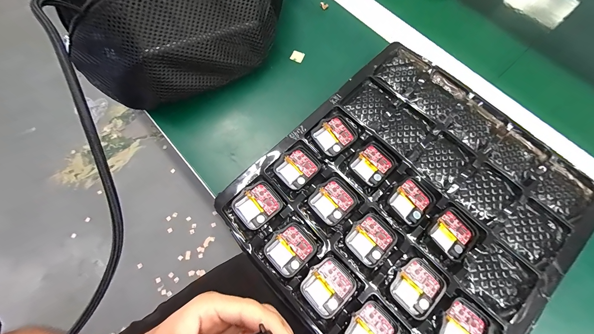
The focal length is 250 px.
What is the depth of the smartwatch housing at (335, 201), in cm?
24.5
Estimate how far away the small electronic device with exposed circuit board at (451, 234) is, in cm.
23.0
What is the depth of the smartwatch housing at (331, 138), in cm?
26.5
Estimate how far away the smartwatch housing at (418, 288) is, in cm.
21.7
